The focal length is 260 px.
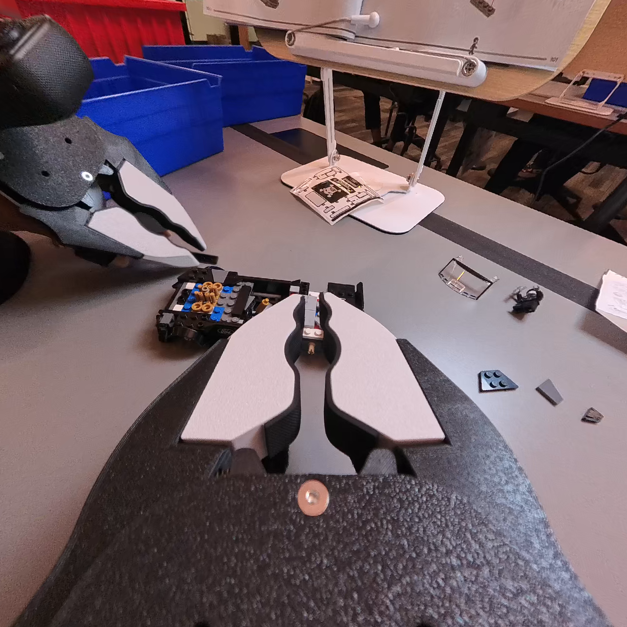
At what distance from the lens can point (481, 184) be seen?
2226 millimetres

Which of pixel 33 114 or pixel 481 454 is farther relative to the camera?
pixel 33 114

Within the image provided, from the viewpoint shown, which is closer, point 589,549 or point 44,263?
point 589,549

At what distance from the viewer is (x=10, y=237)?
0.850 ft

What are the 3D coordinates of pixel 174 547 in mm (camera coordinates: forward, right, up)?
(43, -23, -39)

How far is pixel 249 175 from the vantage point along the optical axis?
1.386ft

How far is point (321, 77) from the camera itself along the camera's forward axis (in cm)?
32.9

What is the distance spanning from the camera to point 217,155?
46.5 centimetres

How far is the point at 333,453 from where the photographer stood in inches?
6.65

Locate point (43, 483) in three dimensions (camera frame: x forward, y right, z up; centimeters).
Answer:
(14.8, -15.1, -9.6)

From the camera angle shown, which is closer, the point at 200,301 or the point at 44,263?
the point at 200,301

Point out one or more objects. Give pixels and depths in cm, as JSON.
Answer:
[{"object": "red bin", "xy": [102, 30], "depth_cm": 54.8}, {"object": "car", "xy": [217, 305], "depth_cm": 21.1}]

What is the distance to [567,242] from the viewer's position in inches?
14.14

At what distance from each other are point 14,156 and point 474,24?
1.194 feet

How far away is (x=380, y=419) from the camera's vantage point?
0.07m

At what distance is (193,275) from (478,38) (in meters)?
0.32

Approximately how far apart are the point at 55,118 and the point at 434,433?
0.20 meters

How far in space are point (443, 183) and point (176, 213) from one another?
0.43m
